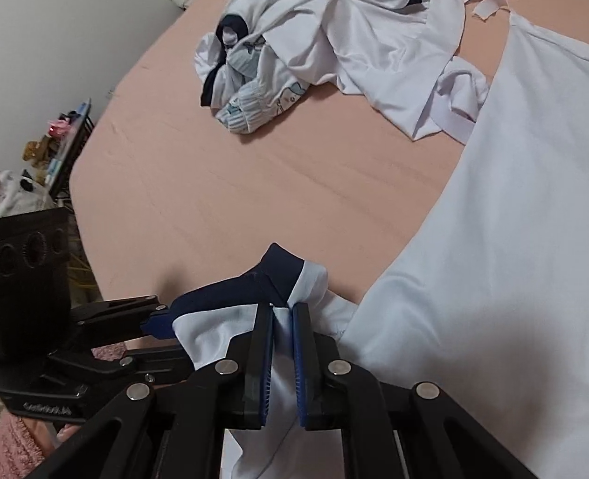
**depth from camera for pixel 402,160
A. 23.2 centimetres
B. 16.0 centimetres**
B

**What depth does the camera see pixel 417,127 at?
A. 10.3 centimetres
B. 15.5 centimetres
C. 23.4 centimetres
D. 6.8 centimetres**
B

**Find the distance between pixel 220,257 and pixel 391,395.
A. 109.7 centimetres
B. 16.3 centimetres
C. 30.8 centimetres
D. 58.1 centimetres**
B

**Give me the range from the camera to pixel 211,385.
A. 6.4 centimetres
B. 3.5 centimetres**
A

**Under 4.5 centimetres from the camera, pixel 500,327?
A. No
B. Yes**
A

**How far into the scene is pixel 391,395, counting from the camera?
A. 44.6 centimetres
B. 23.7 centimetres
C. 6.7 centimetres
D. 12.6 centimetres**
C

